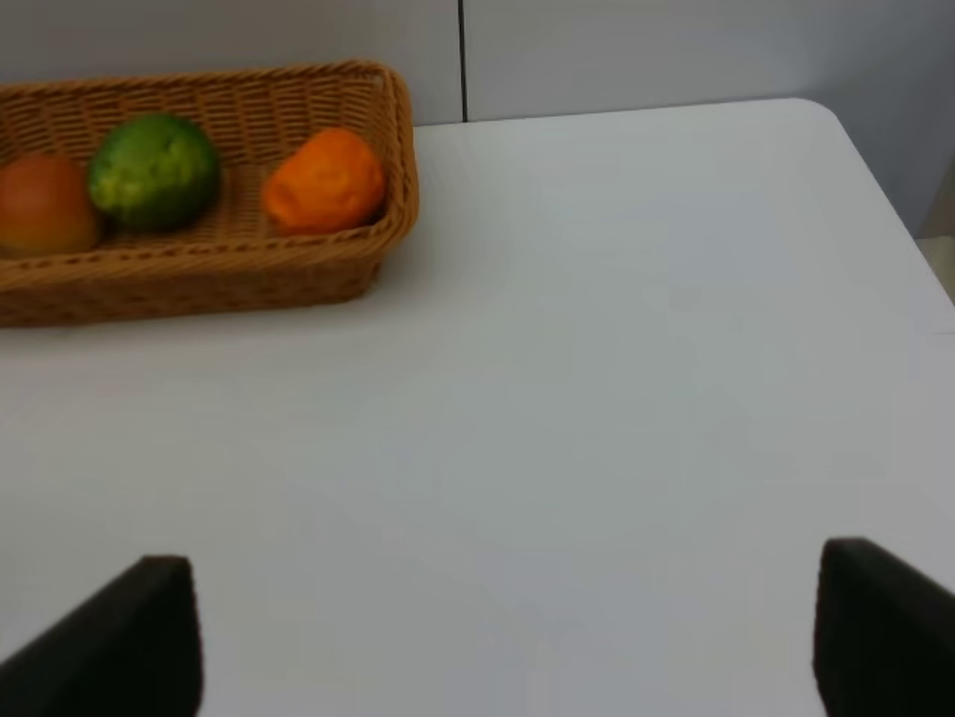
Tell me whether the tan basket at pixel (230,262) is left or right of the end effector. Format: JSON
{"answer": "left"}

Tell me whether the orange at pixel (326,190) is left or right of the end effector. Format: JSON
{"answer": "left"}

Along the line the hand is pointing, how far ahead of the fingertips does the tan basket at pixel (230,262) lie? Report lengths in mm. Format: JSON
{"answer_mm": 371}

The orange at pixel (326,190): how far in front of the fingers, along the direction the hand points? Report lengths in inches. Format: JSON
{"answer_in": 16.3}

